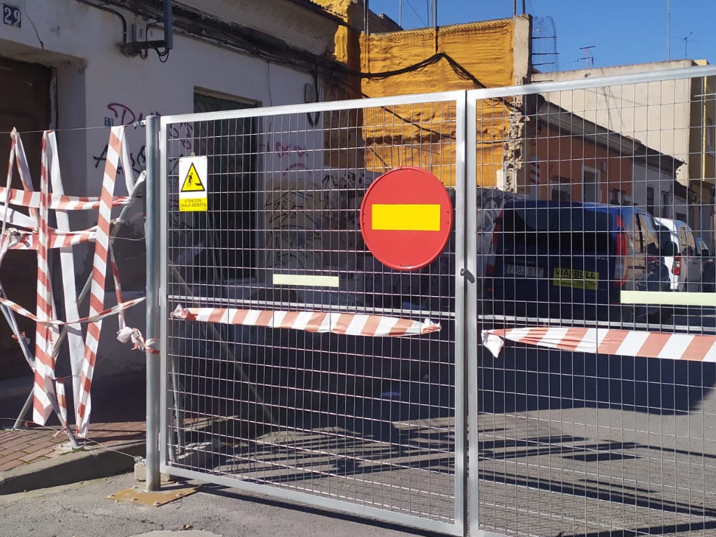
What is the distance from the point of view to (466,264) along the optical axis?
13.8 ft

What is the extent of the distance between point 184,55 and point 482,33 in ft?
28.7

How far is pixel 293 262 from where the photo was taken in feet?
18.8

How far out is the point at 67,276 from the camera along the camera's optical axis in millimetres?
5974

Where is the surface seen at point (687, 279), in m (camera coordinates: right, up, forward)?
(1.48, -0.05, 3.57)

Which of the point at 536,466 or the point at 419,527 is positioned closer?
the point at 419,527

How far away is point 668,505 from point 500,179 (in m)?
4.42

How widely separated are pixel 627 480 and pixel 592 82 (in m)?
2.90

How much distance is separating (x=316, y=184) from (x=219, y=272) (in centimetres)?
215

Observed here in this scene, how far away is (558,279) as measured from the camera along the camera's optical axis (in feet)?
14.2

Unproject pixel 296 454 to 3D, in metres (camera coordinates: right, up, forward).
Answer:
(-0.44, -1.35, 5.92)

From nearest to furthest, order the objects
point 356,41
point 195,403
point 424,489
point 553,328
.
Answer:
point 553,328, point 424,489, point 195,403, point 356,41

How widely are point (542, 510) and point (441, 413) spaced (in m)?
2.44

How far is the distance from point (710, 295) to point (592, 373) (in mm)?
6173

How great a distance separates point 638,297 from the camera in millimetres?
3772

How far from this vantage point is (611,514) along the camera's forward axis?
15.7 feet

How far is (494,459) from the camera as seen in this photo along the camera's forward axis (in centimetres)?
576

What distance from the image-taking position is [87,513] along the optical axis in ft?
16.2

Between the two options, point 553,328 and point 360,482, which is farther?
point 360,482

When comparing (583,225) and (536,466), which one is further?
(536,466)

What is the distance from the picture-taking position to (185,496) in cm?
521

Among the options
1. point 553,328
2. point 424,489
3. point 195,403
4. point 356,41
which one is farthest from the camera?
point 356,41

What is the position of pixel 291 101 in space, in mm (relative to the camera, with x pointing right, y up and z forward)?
(-932, 2359, 11335)
